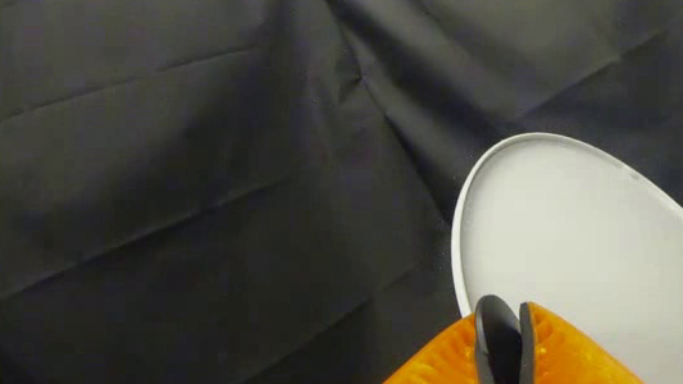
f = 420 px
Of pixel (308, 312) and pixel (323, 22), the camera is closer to pixel (308, 312).
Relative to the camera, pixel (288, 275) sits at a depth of 977mm.
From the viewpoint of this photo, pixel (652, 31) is 650mm away.
